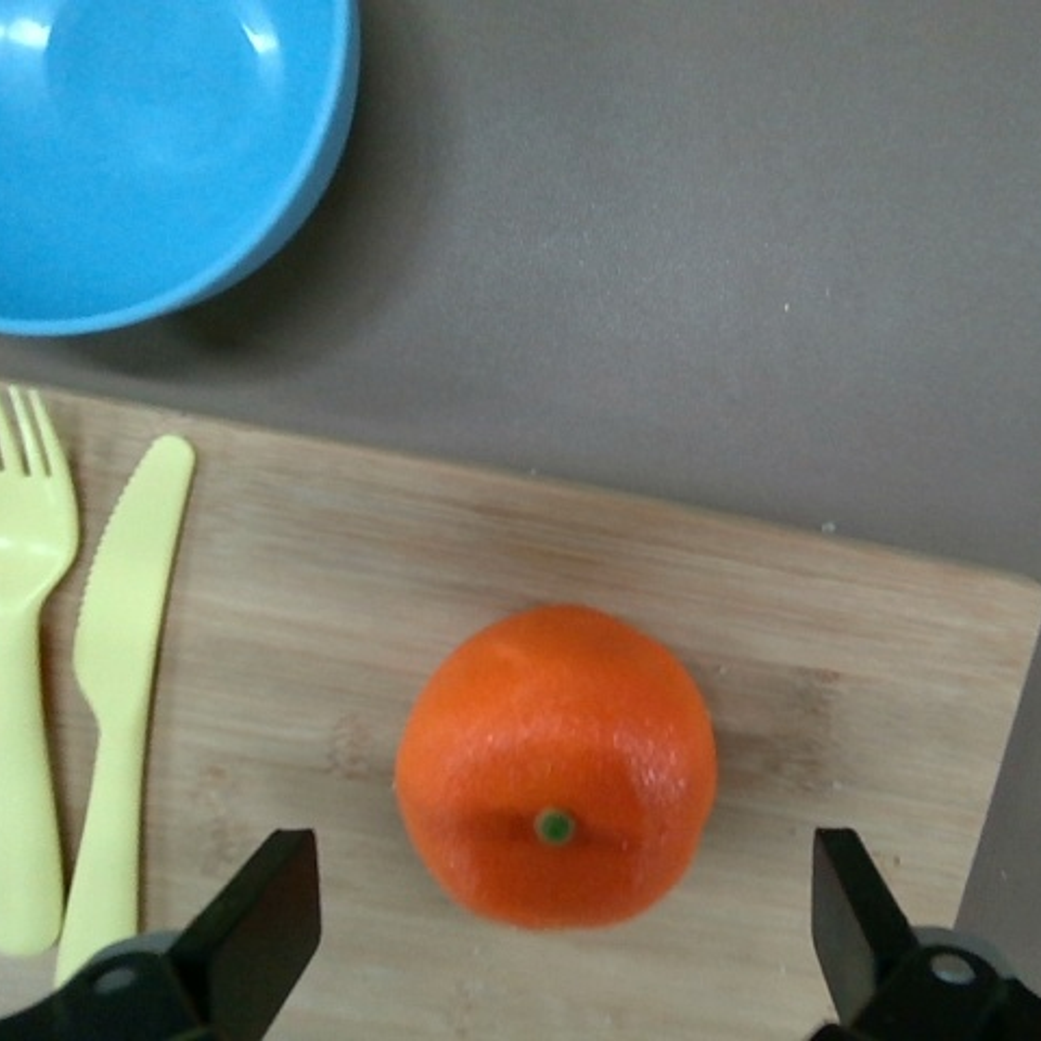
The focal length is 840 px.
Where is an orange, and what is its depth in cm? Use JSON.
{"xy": [554, 766], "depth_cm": 17.3}
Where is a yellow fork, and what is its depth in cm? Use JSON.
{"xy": [18, 695], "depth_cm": 22.1}
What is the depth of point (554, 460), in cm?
23.2
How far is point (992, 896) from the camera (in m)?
0.253
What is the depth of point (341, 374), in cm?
22.8
